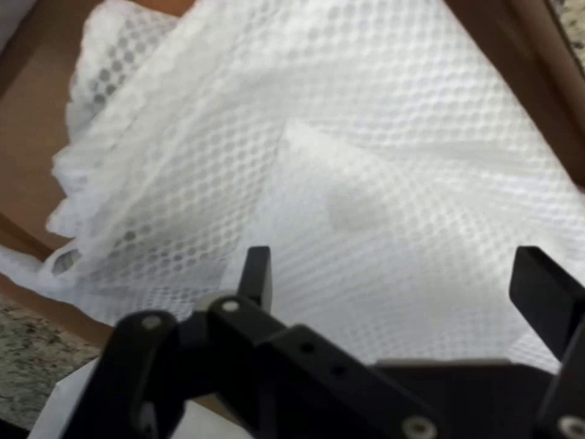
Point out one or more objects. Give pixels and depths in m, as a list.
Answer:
- towel (358, 177): 0.195 m
- tray (4, 158): 0.272 m

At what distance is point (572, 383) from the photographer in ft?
0.257

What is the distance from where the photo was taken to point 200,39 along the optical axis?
0.174 metres

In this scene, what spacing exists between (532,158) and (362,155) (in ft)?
0.252

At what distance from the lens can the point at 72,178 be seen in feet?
0.619

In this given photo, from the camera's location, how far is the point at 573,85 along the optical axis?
183 millimetres

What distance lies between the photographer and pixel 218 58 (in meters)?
0.176

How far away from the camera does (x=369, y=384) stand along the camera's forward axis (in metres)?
0.079

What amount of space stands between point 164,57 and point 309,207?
8.5 cm

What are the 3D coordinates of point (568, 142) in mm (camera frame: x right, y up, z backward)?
(142, 39, -225)

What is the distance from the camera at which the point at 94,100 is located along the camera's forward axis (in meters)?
0.180

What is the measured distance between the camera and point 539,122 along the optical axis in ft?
0.724

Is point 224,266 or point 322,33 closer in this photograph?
point 322,33

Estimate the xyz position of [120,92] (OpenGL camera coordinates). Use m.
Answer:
(-0.067, 0.049, -0.178)

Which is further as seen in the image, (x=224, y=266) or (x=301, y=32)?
(x=224, y=266)

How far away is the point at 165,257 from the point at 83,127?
2.47 inches

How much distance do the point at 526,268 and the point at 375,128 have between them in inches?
3.31
